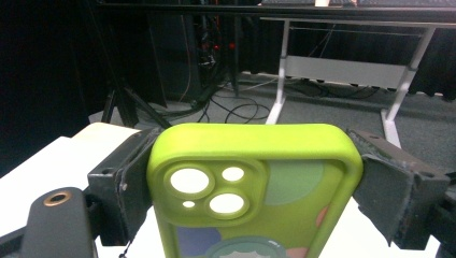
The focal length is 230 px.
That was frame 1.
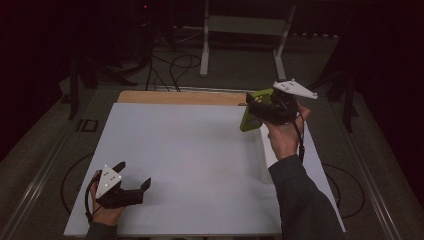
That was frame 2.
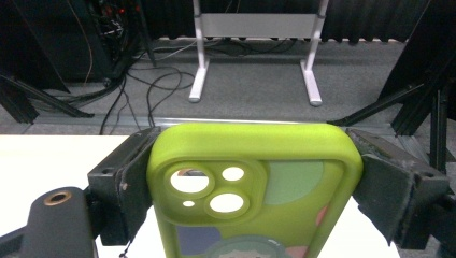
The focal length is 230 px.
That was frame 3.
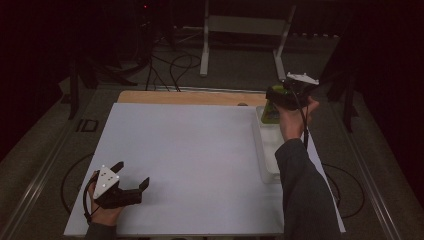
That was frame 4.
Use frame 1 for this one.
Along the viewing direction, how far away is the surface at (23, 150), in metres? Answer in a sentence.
The depth is 1.08 m.
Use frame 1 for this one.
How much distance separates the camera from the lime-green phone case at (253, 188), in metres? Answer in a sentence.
Its depth is about 0.08 m.
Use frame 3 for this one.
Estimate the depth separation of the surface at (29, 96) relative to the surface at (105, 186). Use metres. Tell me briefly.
About 1.27 m.
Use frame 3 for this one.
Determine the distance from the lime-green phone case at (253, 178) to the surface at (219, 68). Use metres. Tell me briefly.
~1.74 m
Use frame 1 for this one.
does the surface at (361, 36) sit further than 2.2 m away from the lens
No
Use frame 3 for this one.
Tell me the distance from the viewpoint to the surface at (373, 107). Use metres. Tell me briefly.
1.18 m.
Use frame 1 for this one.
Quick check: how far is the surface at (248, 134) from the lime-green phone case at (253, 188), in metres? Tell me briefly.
About 0.02 m, straight-line.
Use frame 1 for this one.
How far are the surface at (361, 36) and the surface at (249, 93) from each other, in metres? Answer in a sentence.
I'd say 0.92 m.
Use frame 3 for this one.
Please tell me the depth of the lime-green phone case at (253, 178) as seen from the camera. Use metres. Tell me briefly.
Approximately 0.08 m.
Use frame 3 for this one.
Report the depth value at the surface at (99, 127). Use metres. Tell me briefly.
1.33 m, roughly.
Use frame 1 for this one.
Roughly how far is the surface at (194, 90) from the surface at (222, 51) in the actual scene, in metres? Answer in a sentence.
They're about 0.54 m apart.
